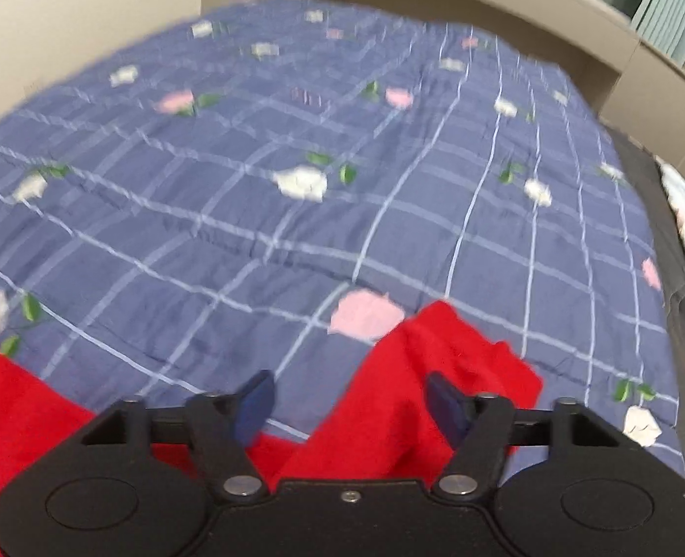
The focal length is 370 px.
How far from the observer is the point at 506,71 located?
62.8 centimetres

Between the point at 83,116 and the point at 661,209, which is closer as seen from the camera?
the point at 83,116

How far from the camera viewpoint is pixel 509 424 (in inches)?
3.01

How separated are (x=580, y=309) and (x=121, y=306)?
349 millimetres

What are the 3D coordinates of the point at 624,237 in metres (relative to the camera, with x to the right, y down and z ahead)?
(0.330, -0.051, 0.337)

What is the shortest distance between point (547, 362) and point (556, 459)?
205 mm

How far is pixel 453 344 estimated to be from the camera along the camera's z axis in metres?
0.208

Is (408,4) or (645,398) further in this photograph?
(408,4)

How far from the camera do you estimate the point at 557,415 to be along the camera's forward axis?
0.241 ft

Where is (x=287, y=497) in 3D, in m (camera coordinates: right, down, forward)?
(-0.009, 0.034, 0.050)

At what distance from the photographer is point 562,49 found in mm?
1080

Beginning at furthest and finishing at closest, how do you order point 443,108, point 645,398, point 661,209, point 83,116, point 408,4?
point 408,4 → point 661,209 → point 443,108 → point 83,116 → point 645,398

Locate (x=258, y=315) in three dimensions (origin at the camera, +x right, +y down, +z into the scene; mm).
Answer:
(-51, 23, 221)

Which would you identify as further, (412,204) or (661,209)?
(661,209)

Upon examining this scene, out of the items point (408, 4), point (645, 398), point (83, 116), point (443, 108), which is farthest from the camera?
point (408, 4)

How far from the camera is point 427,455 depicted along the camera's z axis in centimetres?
15.8

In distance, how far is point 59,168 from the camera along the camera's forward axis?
0.908ft

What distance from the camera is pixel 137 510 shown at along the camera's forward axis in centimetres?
4.2

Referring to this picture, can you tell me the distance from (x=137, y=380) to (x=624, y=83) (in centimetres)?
166.4

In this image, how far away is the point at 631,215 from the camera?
370 mm

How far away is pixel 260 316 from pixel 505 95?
0.575 meters

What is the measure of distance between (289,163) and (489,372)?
0.806 feet

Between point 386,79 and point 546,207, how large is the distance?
0.312 m
